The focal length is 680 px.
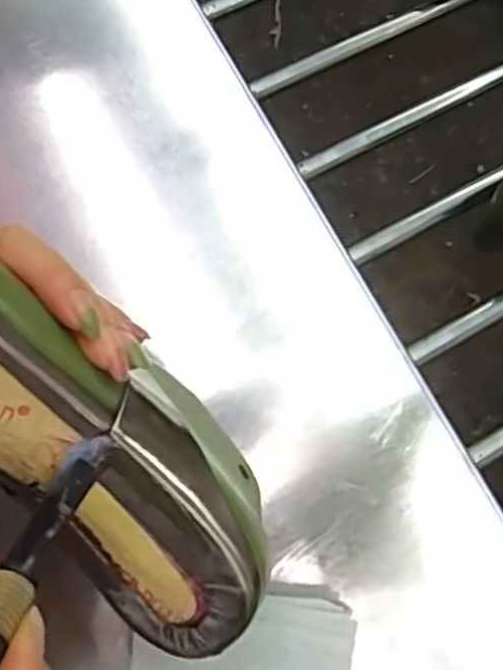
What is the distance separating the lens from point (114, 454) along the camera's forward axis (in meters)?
0.246

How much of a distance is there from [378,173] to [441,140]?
7.7cm

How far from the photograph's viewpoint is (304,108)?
608 mm

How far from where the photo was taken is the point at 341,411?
820mm

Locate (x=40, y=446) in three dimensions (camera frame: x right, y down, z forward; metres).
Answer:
(-0.070, 0.033, 0.241)

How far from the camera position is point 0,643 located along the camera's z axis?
206 mm

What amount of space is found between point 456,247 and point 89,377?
0.428 meters

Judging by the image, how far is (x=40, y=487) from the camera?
9.87 inches

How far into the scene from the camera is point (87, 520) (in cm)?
25.6

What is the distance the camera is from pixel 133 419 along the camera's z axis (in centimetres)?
25.4

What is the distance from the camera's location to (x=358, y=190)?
608 mm

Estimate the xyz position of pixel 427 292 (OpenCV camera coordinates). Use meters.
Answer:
(0.149, -0.042, 0.582)

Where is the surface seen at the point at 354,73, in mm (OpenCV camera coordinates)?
(102, -260, 630)

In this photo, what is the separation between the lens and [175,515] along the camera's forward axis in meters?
0.254
